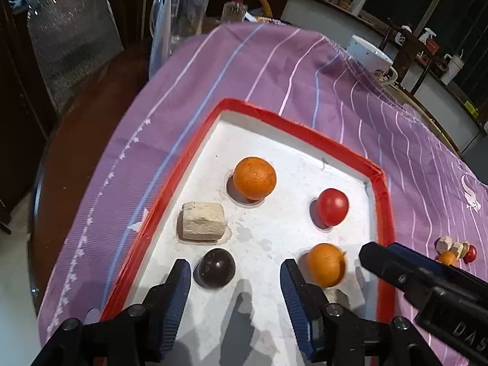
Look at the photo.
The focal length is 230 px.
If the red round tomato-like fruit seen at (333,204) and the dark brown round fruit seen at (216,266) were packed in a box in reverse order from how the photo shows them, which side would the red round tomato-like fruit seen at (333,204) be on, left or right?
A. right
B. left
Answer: B.
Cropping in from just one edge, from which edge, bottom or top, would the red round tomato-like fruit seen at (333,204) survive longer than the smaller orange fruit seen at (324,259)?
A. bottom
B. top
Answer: A.
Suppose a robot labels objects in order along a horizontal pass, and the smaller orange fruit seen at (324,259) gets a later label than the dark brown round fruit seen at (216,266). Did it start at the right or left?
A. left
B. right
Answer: A.
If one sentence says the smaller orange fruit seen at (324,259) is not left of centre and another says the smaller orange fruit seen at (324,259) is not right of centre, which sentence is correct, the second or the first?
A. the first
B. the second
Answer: A.
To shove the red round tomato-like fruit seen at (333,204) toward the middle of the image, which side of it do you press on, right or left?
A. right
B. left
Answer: A.
